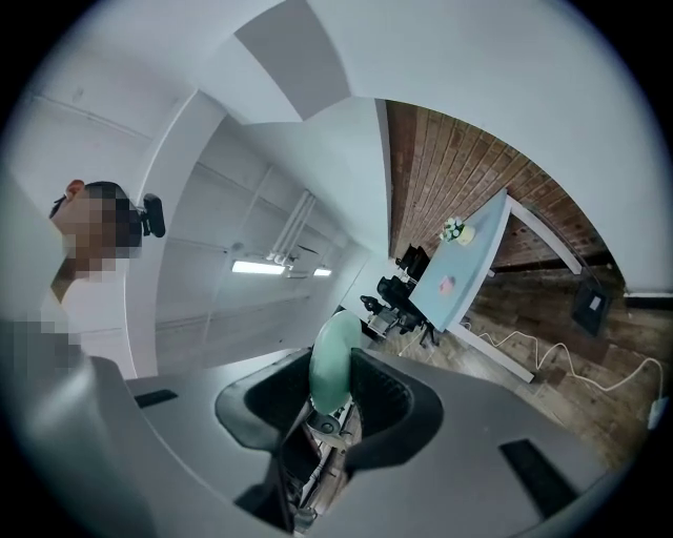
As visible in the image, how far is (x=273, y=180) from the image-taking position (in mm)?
2022

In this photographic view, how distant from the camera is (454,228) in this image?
751mm

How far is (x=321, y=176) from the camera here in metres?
1.519

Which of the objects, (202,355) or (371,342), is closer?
(202,355)

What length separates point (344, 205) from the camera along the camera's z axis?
2.135 metres

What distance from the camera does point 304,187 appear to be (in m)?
2.252

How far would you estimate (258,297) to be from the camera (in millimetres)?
3543

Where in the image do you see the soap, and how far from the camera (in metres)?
(334, 361), 0.098 metres

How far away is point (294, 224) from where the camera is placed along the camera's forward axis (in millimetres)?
2504

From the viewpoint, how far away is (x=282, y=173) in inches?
81.01

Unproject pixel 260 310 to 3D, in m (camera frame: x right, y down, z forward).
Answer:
(-1.930, 1.054, 3.834)

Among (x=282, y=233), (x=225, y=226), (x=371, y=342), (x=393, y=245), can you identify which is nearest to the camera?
(x=225, y=226)

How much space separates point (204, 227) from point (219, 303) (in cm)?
159.1

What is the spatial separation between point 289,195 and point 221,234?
1.235 meters

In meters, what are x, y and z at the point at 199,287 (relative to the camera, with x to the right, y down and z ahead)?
(-2.114, 0.274, 2.037)

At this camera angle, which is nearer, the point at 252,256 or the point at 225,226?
the point at 225,226

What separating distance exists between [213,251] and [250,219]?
73.0 cm

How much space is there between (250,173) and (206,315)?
251.2 cm
